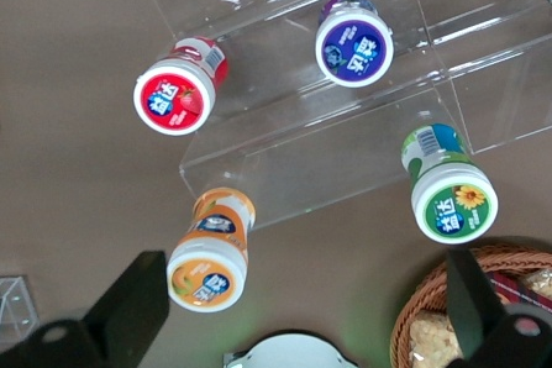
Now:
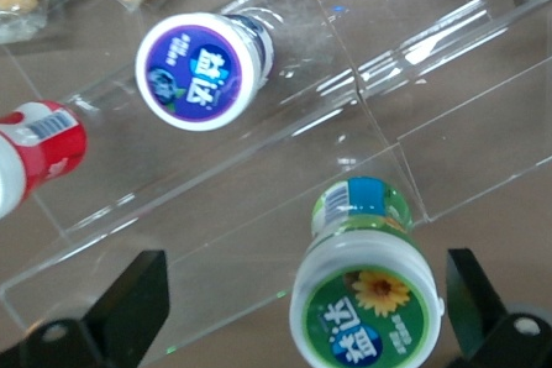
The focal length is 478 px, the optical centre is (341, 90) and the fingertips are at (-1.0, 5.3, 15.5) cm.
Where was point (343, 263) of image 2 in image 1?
[452, 181]
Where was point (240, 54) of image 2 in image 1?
[387, 43]
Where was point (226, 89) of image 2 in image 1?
[373, 63]
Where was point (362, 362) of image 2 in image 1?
[451, 231]
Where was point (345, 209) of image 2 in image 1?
[437, 146]
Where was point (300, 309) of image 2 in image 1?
[423, 202]
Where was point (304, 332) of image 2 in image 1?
[423, 214]
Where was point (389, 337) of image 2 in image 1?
[468, 220]
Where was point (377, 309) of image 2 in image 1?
[465, 205]
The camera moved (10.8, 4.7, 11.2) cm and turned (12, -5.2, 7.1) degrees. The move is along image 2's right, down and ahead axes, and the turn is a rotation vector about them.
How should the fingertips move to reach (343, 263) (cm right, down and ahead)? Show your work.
In image 1: (452, 181)
Lens distortion: small
Without the rotation = (452, 181) rotated by (-12, 5.2, -7.1) degrees = (526, 276)
Parallax in x = 526 - 343 = 183 px
Pixels from centre = 526 - 341 = 185 px
Depth = (focal length * move right - pixels from centre * move ahead) / parallax = (478 * 10.8 - 185 * 11.2) / 183 = (5162.4 - 2072) / 183 = 3090.4 / 183 = 16.9 cm
Right of the camera = (x - centre x) * depth / focal length = (343 - 341) * 16.9 / 478 = 0.1 cm
Down from the camera = (y - centre y) * depth / focal length = (263 - 90) * 16.9 / 478 = 6.1 cm
From the fingertips = (right, down, depth) - fingertips = (0.1, 6.1, 16.9) - (-1.0, 5.3, 15.5) = (1.1, 0.8, 1.4) cm
Is that point where the fingertips would close? maybe
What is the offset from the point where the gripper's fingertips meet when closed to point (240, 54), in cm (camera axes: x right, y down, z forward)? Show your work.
In image 1: (387, 43)
Lens distortion: small
Without the rotation = (387, 43) rotated by (-12, 5.2, -7.1) degrees = (431, 135)
Parallax in x = 431 - 240 = 191 px
Pixels from centre = 431 - 341 = 90 px
Depth = (focal length * move right - pixels from centre * move ahead) / parallax = (478 * 10.8 - 90 * 11.2) / 191 = (5162.4 - 1008) / 191 = 4154.4 / 191 = 21.8 cm
Right of the camera = (x - centre x) * depth / focal length = (240 - 341) * 21.8 / 478 = -4.6 cm
Down from the camera = (y - centre y) * depth / focal length = (54 - 90) * 21.8 / 478 = -1.6 cm
From the fingertips = (right, down, depth) - fingertips = (-4.6, -1.6, 21.8) - (-1.0, 5.3, 15.5) = (-3.6, -6.9, 6.3) cm
Is that point where the fingertips would close? no
